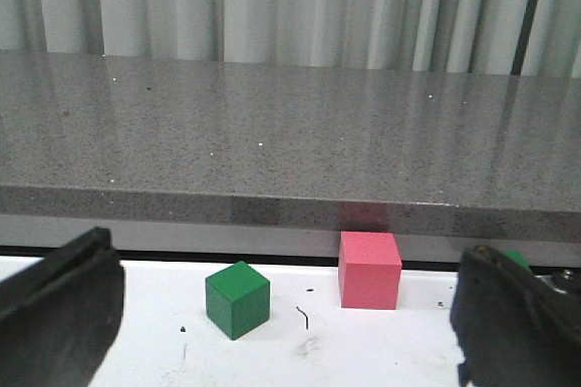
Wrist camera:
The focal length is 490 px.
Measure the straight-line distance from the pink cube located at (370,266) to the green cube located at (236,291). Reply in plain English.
Roughly 139 mm in a straight line.

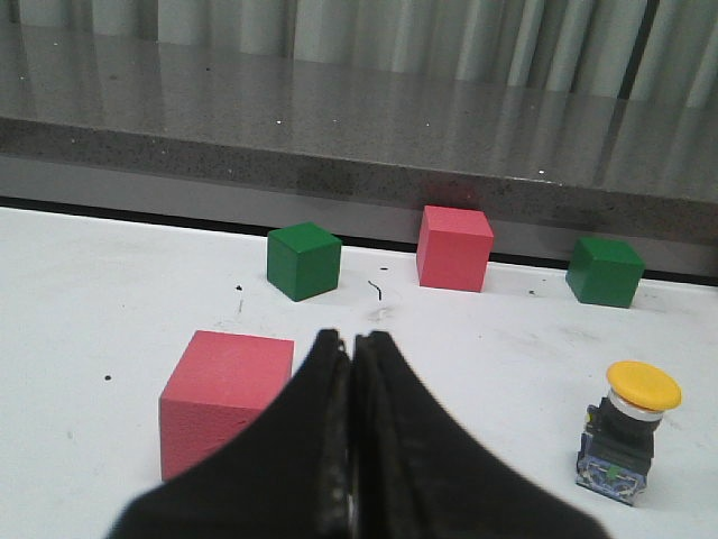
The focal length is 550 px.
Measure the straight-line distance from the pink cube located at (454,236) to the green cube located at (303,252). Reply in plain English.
Roughly 139 mm in a straight line.

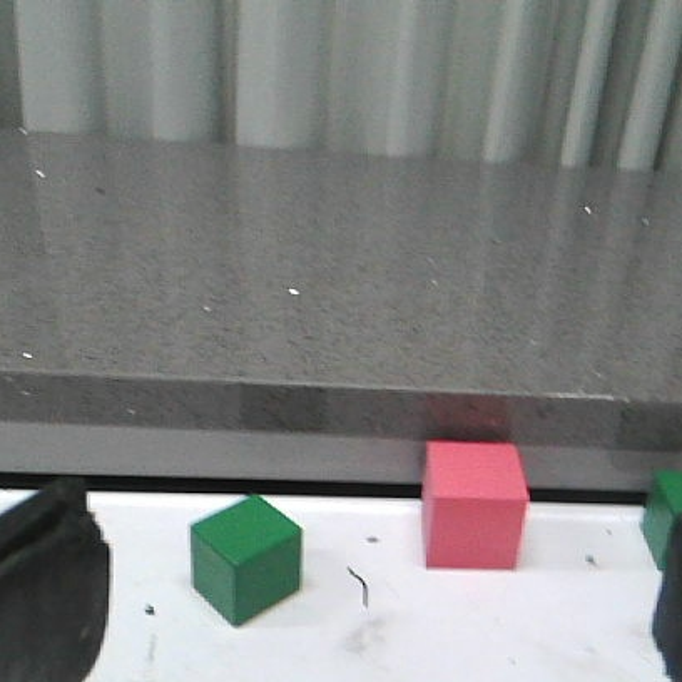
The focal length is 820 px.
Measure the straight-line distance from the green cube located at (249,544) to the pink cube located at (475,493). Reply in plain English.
Roughly 138 mm in a straight line.

